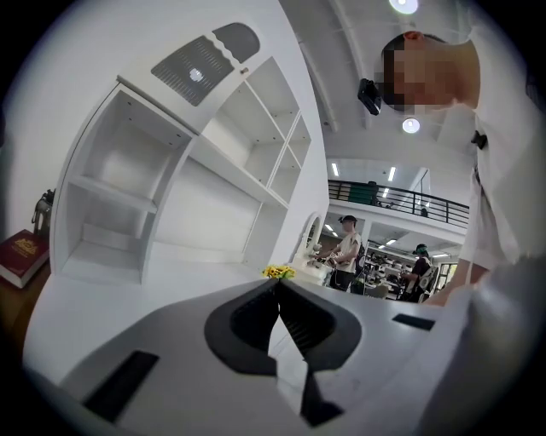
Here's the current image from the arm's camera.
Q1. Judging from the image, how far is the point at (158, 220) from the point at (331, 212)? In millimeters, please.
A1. 4513 millimeters

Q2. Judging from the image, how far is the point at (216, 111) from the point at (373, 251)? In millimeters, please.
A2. 4872 millimeters

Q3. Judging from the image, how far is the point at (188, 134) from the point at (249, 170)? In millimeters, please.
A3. 466 millimeters

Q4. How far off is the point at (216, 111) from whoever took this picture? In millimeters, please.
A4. 331 millimeters

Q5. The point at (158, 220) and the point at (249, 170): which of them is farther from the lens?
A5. the point at (249, 170)

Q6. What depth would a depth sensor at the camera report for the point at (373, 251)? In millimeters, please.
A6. 3525 millimeters

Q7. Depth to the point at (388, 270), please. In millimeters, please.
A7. 2908 millimeters

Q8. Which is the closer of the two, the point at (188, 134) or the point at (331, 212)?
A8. the point at (188, 134)

